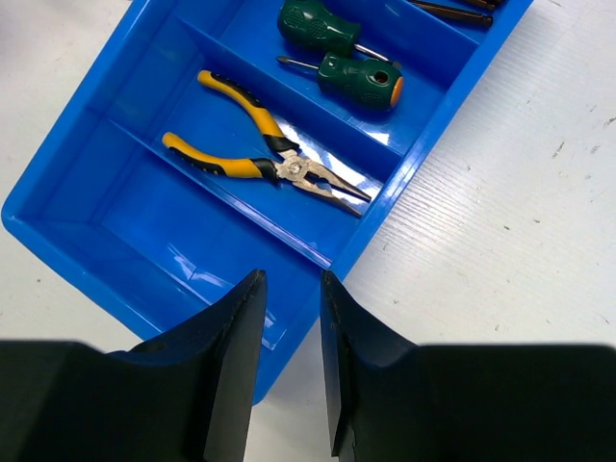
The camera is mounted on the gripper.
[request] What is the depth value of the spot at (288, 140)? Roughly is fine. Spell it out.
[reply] Two hundred eighty millimetres
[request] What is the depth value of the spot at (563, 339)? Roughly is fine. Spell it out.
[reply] Two hundred sixty-five millimetres
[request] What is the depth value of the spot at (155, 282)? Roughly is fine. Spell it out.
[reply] Two hundred seventy-seven millimetres
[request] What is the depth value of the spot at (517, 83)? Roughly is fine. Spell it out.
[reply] Two hundred seventy-six millimetres
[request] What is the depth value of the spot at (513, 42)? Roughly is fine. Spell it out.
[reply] Two hundred seventy-seven millimetres
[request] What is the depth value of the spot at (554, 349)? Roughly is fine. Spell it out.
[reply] Thirty-four millimetres
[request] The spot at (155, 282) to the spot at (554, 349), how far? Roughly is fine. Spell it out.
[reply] Two hundred seventy-nine millimetres
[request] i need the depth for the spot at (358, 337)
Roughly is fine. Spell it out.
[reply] Eighty-three millimetres
